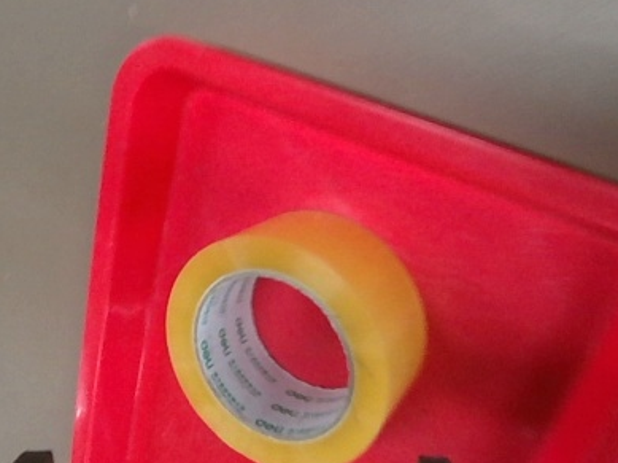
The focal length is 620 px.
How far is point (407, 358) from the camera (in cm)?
26.3
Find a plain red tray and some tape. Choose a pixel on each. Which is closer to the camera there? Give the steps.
Plain red tray: pixel (572, 291), depth ≈ 24.6 cm
Tape: pixel (294, 425), depth ≈ 28.6 cm
Compare the depths: 24.6 < 28.6
Answer: plain red tray
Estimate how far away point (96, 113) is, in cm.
34.5
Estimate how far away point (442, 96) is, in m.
0.250
